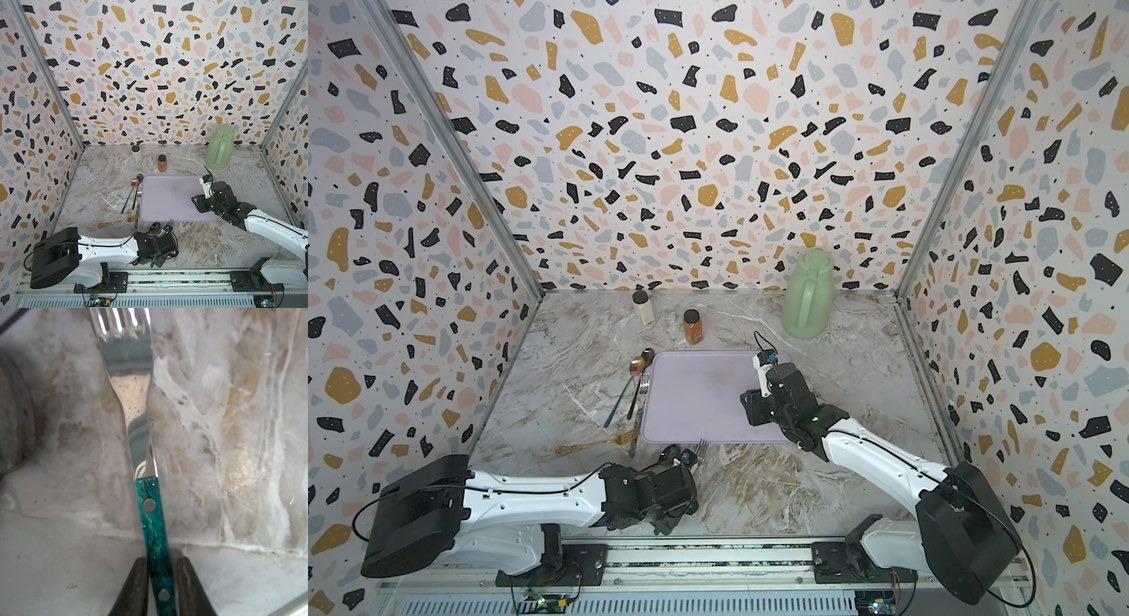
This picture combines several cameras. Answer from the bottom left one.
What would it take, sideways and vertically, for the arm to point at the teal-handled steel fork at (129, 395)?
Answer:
1.7 cm left and 8.0 cm up in the tool frame.
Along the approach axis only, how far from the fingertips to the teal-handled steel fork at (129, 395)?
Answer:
The teal-handled steel fork at (129, 395) is 2.6 cm ahead.
